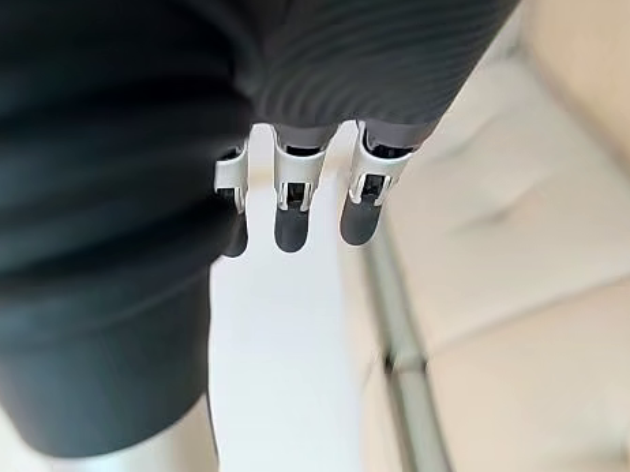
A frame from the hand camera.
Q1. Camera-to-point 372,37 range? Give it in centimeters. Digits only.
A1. 7.7

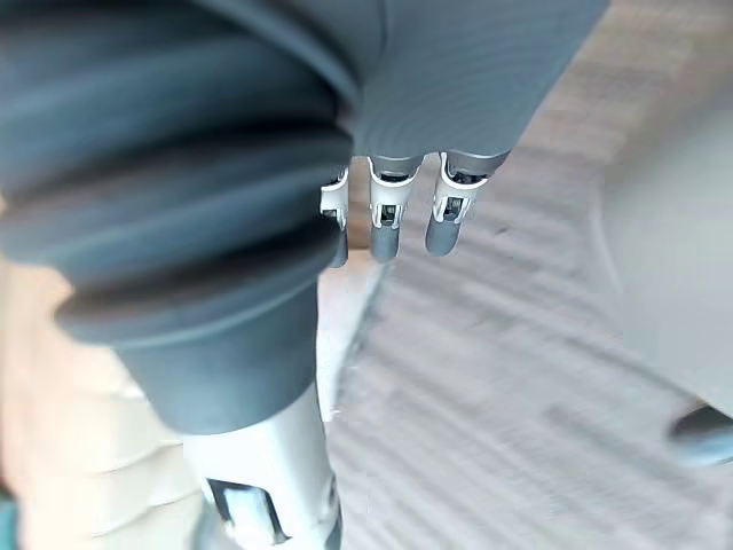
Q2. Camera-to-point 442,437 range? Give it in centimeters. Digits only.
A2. 66.1

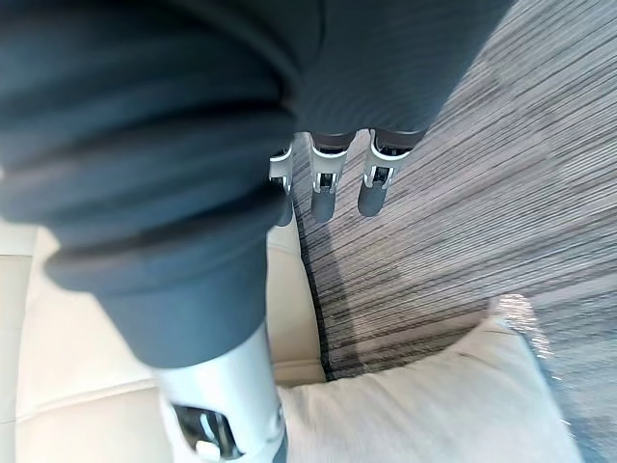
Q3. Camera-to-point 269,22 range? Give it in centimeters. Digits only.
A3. 4.9

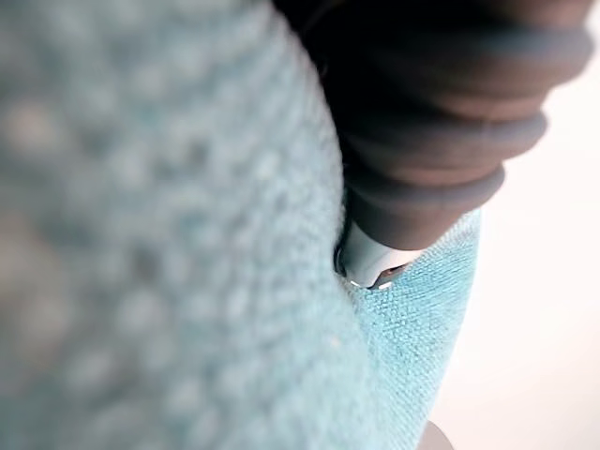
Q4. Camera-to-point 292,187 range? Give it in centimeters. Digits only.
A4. 5.7

